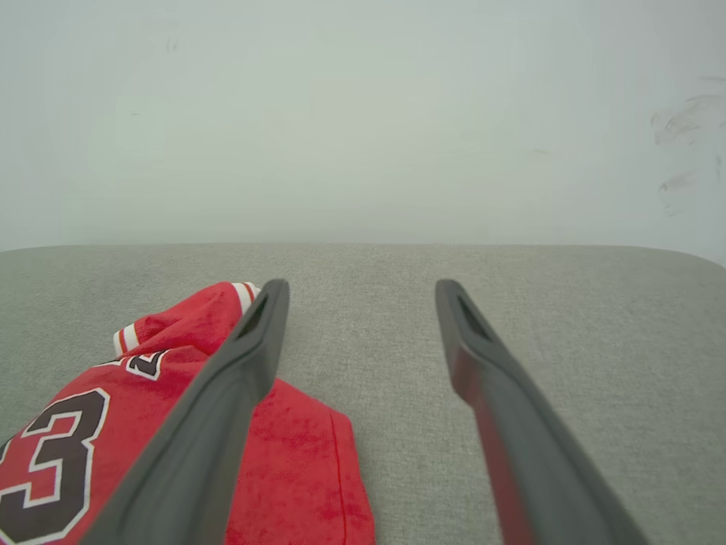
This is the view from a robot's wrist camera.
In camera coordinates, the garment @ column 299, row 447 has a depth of 22 centimetres.
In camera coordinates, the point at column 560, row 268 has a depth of 41 centimetres.
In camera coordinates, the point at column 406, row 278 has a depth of 40 centimetres.
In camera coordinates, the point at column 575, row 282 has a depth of 38 centimetres.
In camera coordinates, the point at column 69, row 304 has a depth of 40 centimetres.
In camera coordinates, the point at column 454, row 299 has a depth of 10 centimetres.
